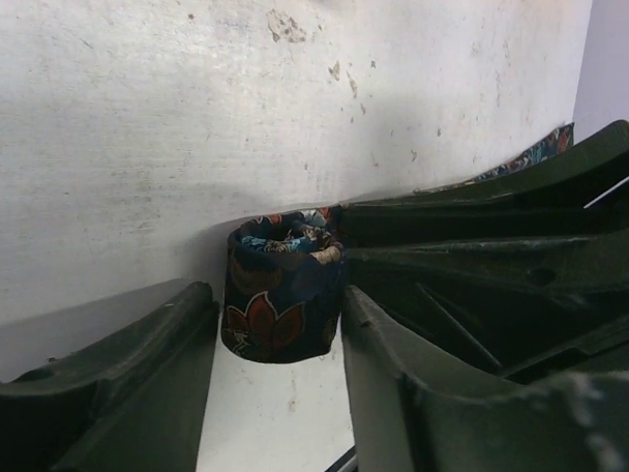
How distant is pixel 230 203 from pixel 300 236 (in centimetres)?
3.6

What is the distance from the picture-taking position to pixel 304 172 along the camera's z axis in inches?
7.64

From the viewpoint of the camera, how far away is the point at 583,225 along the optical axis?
18.5 centimetres

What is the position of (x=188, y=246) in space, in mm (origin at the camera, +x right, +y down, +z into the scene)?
(-43, 4, 151)

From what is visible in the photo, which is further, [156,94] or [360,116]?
[360,116]

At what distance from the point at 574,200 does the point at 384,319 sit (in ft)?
0.390

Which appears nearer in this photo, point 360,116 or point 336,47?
point 336,47

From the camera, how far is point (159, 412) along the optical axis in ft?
0.285

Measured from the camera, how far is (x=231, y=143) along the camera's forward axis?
0.158 meters

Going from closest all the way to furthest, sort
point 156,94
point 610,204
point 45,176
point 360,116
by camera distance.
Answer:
point 45,176 < point 156,94 < point 610,204 < point 360,116

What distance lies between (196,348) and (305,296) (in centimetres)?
3.4

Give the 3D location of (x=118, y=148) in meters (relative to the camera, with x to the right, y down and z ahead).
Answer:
(-0.056, -0.025, 0.125)

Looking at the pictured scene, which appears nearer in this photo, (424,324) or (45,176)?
(45,176)

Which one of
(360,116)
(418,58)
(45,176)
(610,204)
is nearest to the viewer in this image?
(45,176)

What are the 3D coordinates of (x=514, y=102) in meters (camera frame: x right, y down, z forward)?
(0.184, -0.123, 0.423)

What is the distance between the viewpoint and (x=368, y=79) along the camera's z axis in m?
0.222

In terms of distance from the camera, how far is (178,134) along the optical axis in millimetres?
140

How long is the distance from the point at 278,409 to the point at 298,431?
0.027 metres

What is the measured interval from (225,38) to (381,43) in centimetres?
10.5

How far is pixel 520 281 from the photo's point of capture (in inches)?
6.22

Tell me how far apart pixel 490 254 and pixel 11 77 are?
0.523 feet

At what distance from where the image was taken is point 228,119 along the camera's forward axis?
0.509ft

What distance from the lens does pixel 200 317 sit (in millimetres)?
122
